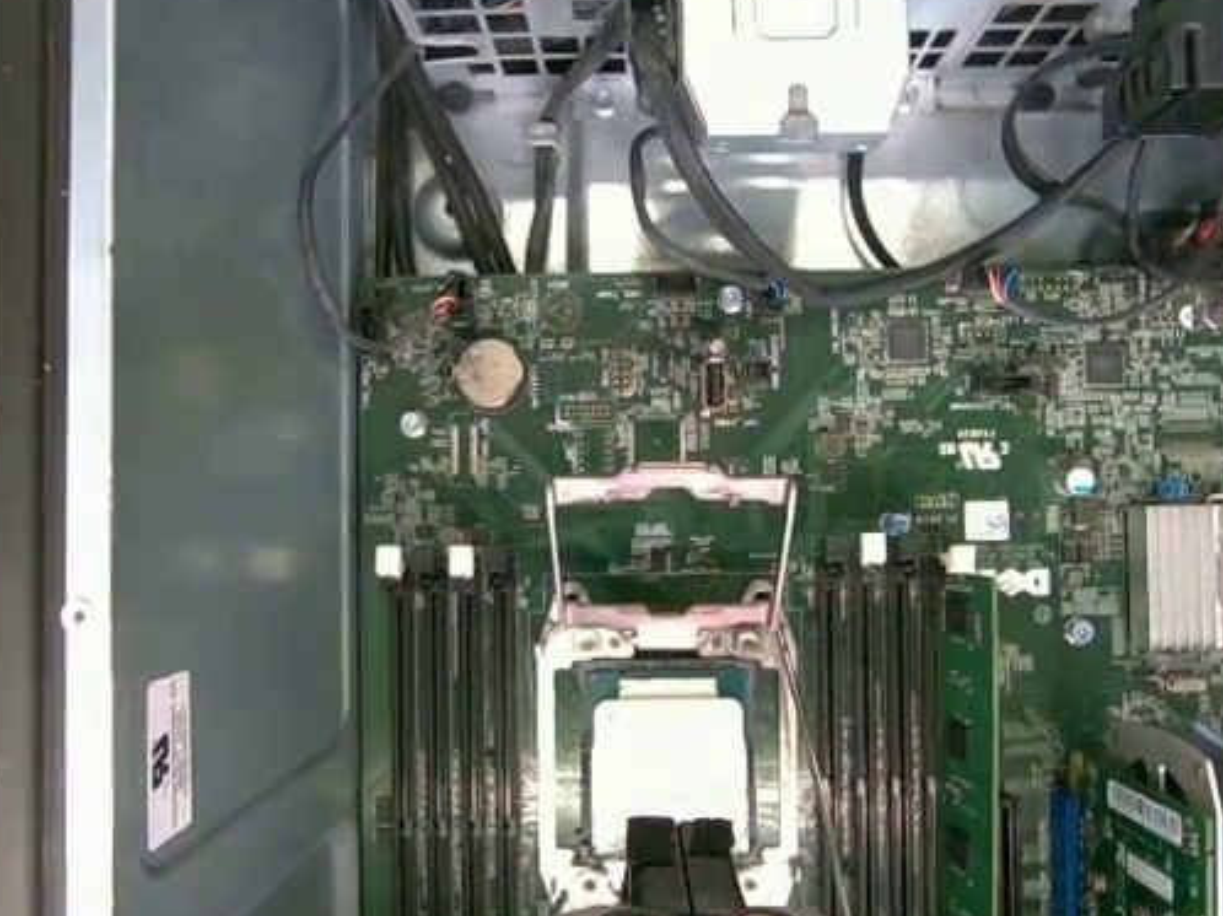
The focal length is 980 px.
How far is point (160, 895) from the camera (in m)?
0.174
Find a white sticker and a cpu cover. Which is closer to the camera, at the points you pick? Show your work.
White sticker: at (168, 760), depth ≈ 17.7 cm
Cpu cover: at (671, 482), depth ≈ 28.2 cm
Compare the depths: 17.7 < 28.2
Closer to the camera: white sticker
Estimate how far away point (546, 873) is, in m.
0.283
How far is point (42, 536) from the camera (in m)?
0.140
